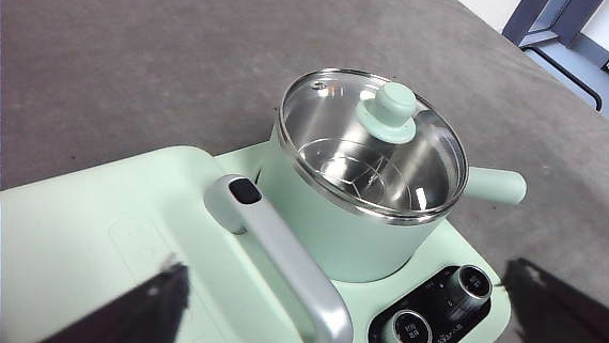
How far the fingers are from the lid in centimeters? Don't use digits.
Twenty-six centimetres
